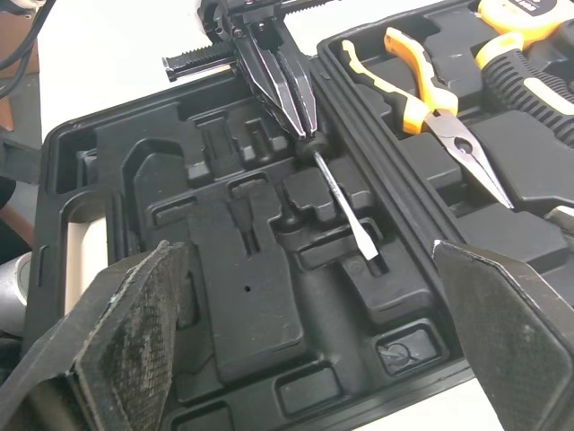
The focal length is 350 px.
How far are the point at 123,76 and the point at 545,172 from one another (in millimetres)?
325

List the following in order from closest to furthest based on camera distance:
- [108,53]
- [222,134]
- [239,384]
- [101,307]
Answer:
[101,307] < [239,384] < [222,134] < [108,53]

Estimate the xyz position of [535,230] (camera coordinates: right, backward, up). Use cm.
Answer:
(11.6, -16.0, -0.7)

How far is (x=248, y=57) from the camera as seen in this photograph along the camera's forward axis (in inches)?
8.23

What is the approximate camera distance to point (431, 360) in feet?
0.49

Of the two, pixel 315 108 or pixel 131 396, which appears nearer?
pixel 131 396

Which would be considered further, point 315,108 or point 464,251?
point 315,108

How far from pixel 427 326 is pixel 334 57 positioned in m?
0.18

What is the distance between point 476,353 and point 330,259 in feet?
0.34

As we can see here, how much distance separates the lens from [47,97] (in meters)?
0.31

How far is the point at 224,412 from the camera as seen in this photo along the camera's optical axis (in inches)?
5.77

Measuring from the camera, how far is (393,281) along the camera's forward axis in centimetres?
15.8

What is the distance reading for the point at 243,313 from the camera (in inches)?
6.32

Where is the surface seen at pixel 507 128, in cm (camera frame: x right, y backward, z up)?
(12.1, -19.1, 4.7)

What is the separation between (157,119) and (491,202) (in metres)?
0.21

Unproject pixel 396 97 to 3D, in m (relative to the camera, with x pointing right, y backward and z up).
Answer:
(0.068, -0.214, 0.072)

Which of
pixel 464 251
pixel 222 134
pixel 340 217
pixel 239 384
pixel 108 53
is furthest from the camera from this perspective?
pixel 108 53

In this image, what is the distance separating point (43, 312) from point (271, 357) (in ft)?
0.37

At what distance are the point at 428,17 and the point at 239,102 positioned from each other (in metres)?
0.15

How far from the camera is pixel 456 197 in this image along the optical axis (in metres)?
0.18

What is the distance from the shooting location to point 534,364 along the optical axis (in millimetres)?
60

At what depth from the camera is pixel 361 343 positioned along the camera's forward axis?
0.15m

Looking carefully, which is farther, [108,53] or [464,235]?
[108,53]
